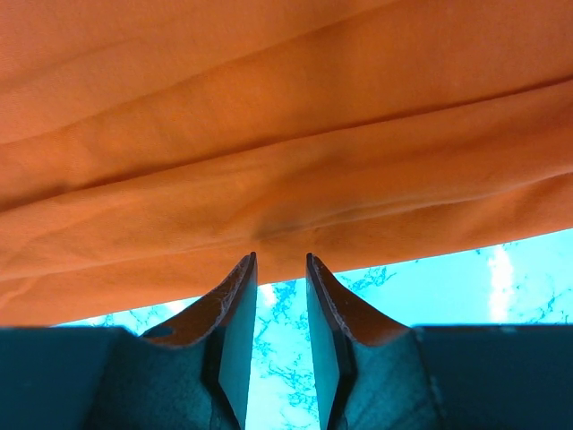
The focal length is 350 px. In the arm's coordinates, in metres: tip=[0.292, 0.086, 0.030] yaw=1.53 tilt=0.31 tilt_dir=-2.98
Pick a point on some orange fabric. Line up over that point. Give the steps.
Orange fabric: at (182, 136)
Spot straight below the gripper: (282, 244)
Error right in the image ~ -0.039 m
Error up in the image ~ 0.050 m
Image right, in the arm's axes = (cos(yaw), sin(yaw)) = (cos(1.53), sin(1.53)) = (0.041, 0.999)
Image up, in the arm's axes = (-sin(yaw), cos(yaw)) = (-0.999, 0.041)
Move = error right * image right + error up * image up = -0.039 * (0.041, 0.999) + 0.050 * (-0.999, 0.041) = (-0.052, -0.037) m
Goal = tip + move = (0.292, 0.086) + (-0.052, -0.037) = (0.240, 0.049) m
Distance to move = sqrt((-0.052)**2 + (-0.037)**2) = 0.064 m
Lined up already (within 0.02 m)? 0.064 >= 0.02, so no
